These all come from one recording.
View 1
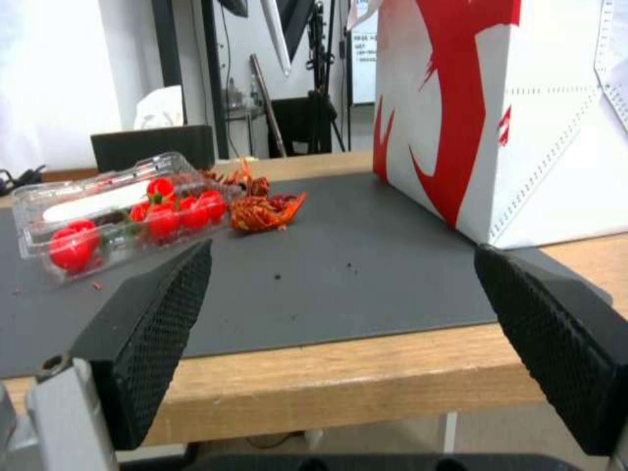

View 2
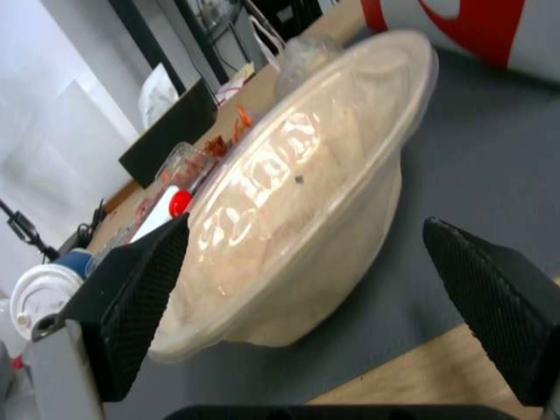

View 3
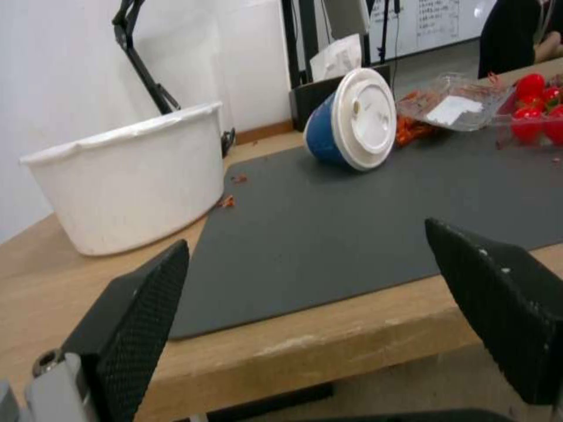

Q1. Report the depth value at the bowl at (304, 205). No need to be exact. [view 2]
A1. 23 centimetres

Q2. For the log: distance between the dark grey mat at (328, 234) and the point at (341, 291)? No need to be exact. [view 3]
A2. 7 centimetres

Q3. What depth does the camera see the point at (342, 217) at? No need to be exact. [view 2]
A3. 12 centimetres

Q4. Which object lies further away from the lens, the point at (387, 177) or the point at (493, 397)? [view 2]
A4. the point at (387, 177)

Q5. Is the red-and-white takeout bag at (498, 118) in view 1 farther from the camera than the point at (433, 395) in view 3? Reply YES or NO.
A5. NO

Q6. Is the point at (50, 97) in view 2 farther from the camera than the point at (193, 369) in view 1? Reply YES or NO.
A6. YES

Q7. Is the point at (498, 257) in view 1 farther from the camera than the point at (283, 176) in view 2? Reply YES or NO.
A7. NO

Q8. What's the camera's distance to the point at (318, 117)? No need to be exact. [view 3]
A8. 38 centimetres

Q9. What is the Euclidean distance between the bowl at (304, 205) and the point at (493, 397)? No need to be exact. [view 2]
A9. 15 centimetres

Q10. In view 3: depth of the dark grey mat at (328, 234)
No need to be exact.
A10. 24 centimetres

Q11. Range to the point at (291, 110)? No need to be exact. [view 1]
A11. 271 centimetres

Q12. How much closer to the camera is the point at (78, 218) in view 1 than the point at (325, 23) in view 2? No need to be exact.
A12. 22 centimetres

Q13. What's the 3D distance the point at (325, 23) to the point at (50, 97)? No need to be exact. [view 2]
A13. 69 centimetres

